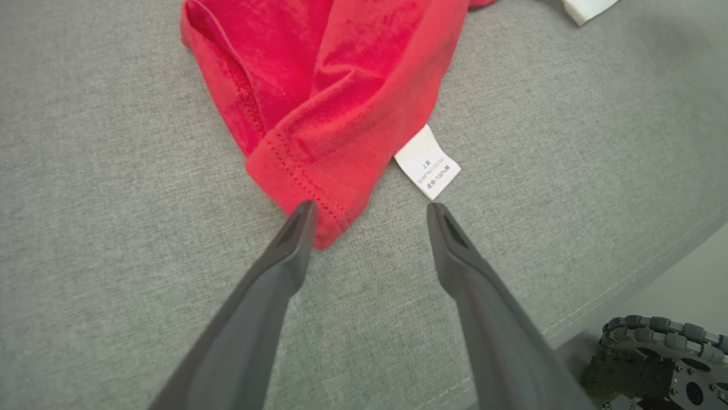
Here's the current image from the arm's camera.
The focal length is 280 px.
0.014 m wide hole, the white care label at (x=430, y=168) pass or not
no
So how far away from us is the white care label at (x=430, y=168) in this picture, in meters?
The z-distance from the camera to the white care label at (x=430, y=168) is 0.144 m.
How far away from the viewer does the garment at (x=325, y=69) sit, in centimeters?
In this image, the depth of the garment at (x=325, y=69) is roughly 12.1 cm.
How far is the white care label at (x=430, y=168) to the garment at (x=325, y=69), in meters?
The distance from the white care label at (x=430, y=168) to the garment at (x=325, y=69) is 0.071 m.
